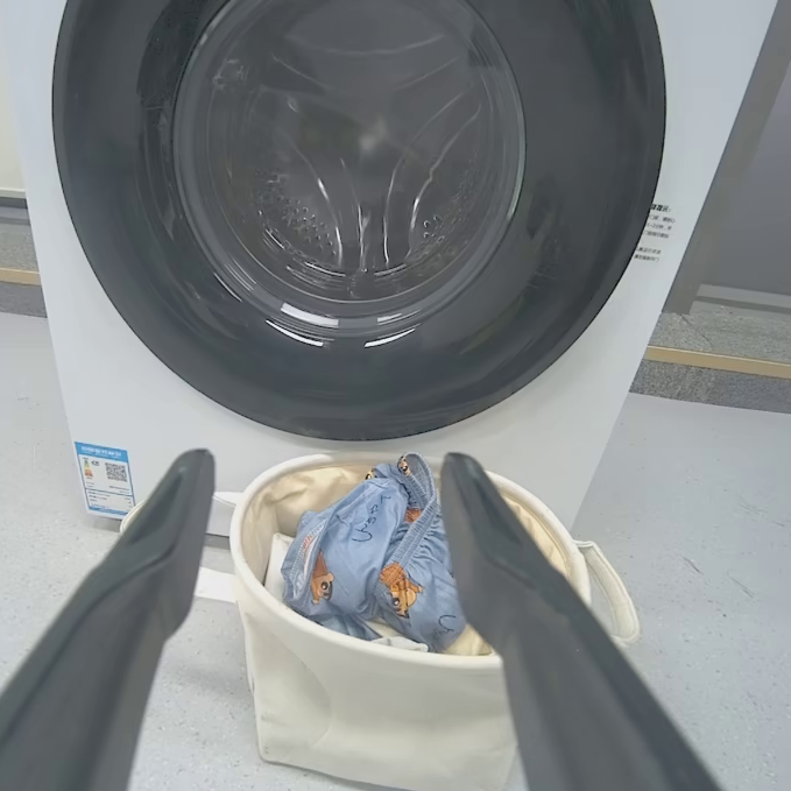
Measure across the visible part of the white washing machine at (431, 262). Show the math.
Physical size: about 60.2 cm
Edges: (39, 262), (680, 262)
Apparent size = 680 - 39 = 641 px
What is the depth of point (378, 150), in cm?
49.7
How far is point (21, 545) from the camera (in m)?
0.764
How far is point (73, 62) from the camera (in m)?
0.437
